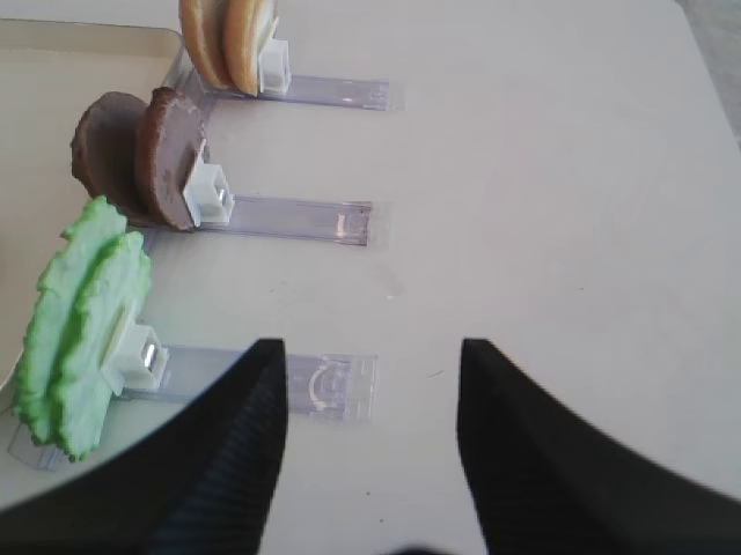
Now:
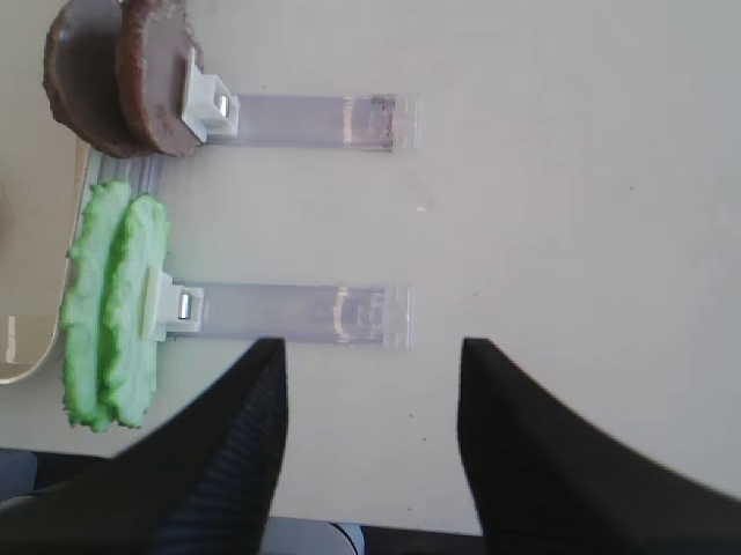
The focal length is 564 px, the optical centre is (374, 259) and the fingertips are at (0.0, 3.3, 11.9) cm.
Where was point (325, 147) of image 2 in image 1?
[306, 240]
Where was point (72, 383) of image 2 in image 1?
[27, 368]
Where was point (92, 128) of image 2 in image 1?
[102, 184]
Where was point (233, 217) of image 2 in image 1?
[212, 292]
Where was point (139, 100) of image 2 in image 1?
[152, 156]
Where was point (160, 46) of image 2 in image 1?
[177, 128]
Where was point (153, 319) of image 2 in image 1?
[116, 349]
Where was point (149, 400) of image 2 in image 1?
[89, 449]
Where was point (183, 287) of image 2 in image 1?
[152, 330]
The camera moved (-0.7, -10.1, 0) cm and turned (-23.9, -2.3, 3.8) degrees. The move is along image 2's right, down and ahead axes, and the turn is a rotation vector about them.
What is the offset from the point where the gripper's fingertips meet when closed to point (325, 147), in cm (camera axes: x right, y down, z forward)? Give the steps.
Same point in image 1: (306, 240)
Lens distortion: small
With the camera's turn undone = (306, 240) rotated by (23.9, 2.3, -3.8) degrees = (313, -9)
Disparity in y = -9 − 147 = -156 px
Pixels from centre = -9 − 259 = -268 px
Depth = (focal length × move down − pixels from centre × move ahead) ÷ disparity = (564 × (-10.1) − (-268) × 0) ÷ (-156) = (-5696.4 − 0) ÷ (-156) = -5696.4 ÷ (-156) = 36.5 cm
Right of the camera = (x − centre x) × depth ÷ focal length = (325 − 374) × 36.5 ÷ 564 = -3.2 cm
Down from the camera = (y − centre y) × depth ÷ focal length = (147 − 259) × 36.5 ÷ 564 = -7.2 cm
Offset = (right, down, depth) − fingertips = (-3.2, -7.2, 36.5) − (0.0, 3.3, 11.9) = (-3.2, -10.5, 24.6) cm
Between the fingers? no
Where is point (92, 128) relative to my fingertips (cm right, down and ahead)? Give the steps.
Same point in image 1: (102, 184)
Lens distortion: small
With the camera's turn undone = (102, 184) rotated by (23.9, 2.3, -3.8) degrees = (78, -60)
Disparity in y = -60 − 128 = -188 px
Pixels from centre = -60 − 259 = -319 px
Depth = (focal length × move down − pixels from centre × move ahead) ÷ disparity = (564 × (-10.1) − (-319) × 0) ÷ (-188) = (-5696.4 − 0) ÷ (-188) = -5696.4 ÷ (-188) = 30.3 cm
Right of the camera ≈ -15.0 cm
Down from the camera ≈ -6.9 cm
Offset = (right, down, depth) − fingertips = (-15.0, -6.9, 30.3) − (0.0, 3.3, 11.9) = (-15.0, -10.2, 18.4) cm
Between the fingers? no
